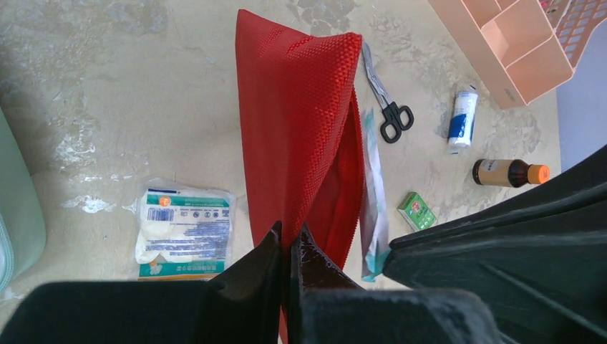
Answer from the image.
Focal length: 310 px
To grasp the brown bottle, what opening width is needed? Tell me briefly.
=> 4.1 centimetres or so.
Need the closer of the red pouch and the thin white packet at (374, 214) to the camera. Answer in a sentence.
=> That's the red pouch.
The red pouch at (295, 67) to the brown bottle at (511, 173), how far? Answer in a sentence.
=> It's about 47.9 centimetres.
